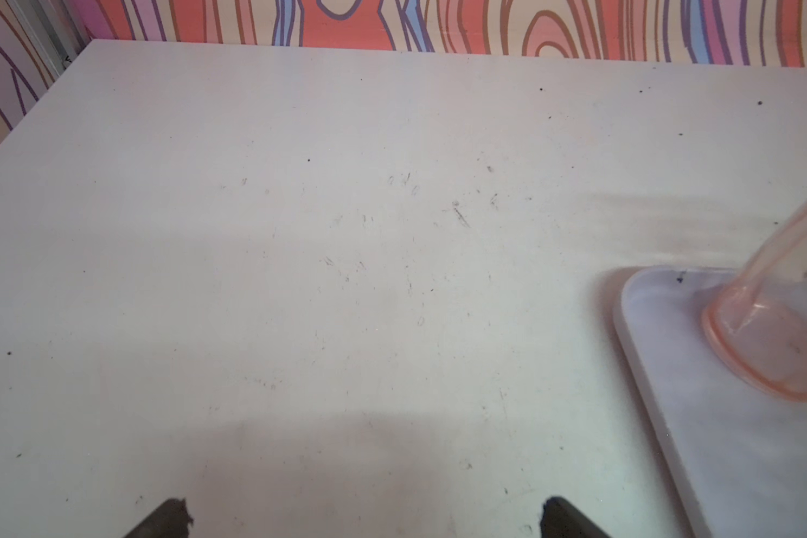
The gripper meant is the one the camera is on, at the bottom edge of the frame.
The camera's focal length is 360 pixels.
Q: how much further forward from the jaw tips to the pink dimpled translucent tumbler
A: 0.10 m.
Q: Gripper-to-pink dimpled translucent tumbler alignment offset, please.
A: Right: 0.22 m and up: 0.00 m.
